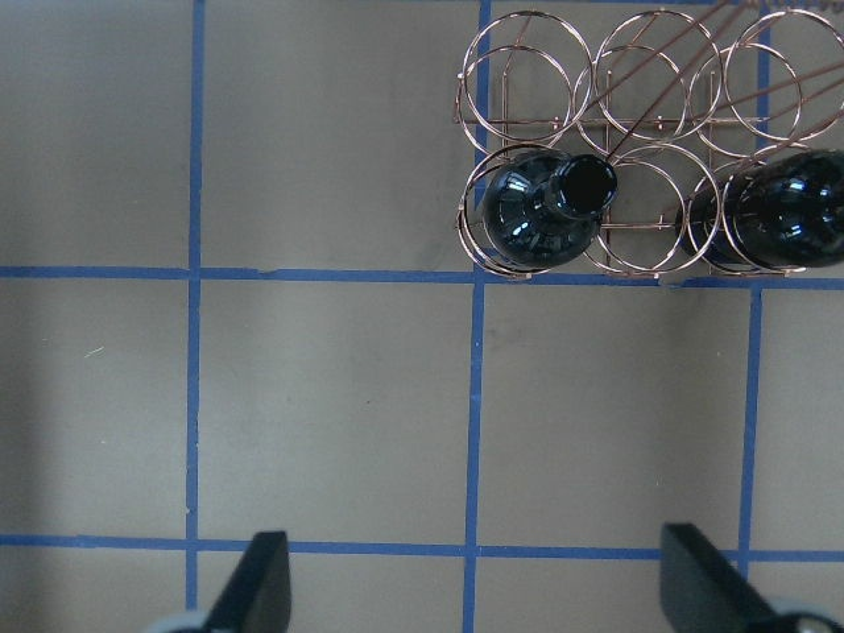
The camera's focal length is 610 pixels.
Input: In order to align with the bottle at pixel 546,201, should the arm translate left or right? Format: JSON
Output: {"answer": "right"}
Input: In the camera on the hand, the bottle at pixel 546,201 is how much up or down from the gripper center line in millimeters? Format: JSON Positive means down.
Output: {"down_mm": -101}
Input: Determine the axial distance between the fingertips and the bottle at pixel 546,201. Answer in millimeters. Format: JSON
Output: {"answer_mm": 143}
